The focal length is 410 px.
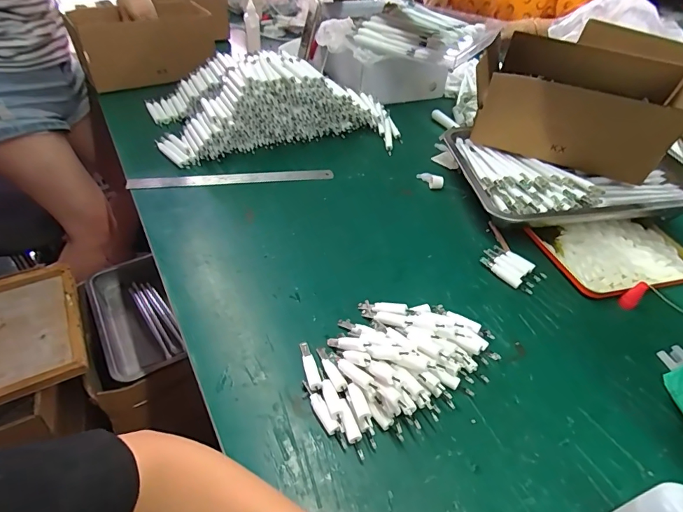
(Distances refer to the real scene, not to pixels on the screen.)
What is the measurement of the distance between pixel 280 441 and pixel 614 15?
3.513ft

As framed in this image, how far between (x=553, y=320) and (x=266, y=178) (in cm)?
48.4

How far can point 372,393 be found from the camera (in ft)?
1.29

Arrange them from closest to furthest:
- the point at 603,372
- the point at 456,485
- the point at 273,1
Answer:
the point at 456,485 → the point at 603,372 → the point at 273,1

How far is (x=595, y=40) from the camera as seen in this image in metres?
0.79

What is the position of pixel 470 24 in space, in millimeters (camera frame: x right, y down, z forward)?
(307, -551, 985)

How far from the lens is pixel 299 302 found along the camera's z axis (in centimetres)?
50.6

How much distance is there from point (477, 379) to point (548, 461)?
0.09 m

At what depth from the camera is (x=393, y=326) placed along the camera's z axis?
45.8cm

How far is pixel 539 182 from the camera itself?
62.3cm

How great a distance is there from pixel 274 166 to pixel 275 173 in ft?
0.05

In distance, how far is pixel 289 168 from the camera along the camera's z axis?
72.3 centimetres

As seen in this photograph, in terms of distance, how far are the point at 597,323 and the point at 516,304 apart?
0.10 meters

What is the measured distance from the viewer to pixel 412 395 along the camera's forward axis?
38.4cm

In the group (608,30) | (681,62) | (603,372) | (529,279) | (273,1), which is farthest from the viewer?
(273,1)

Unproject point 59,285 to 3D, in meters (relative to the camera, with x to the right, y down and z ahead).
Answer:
(-0.622, 0.066, 0.914)

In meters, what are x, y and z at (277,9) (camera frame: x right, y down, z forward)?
(-0.222, -0.857, 1.436)

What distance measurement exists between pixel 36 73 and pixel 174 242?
29.60 inches

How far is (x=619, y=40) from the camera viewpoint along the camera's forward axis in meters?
0.76

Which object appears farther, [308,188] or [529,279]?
[308,188]

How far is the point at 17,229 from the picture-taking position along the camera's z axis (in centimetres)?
112.5

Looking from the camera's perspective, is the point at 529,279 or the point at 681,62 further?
the point at 681,62

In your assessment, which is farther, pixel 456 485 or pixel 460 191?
pixel 460 191
